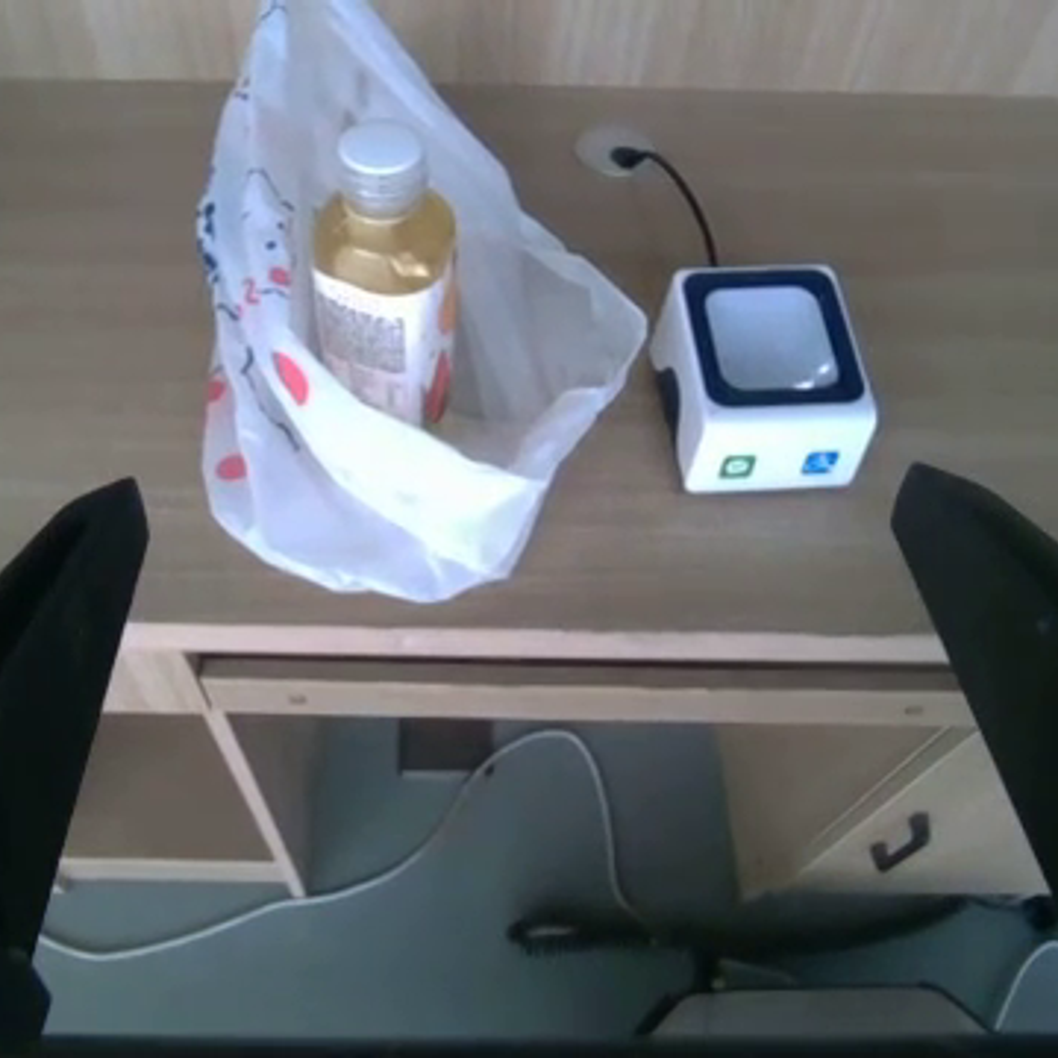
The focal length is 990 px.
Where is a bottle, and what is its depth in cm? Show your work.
Location: (383, 224)
Edge pixels: (316, 276), (451, 271)
Size in pixels = √((451 − 316)² + (276 − 271)²) = 135 px
True size ≈ 5.5 cm
Distance = focal length × true size / size in pixels = 990 × 5.5 / 135 = 40.3 cm
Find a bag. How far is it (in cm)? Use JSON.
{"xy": [377, 504], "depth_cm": 40.7}
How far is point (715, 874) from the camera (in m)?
0.998
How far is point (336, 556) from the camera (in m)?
0.411
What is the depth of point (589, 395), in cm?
42.3
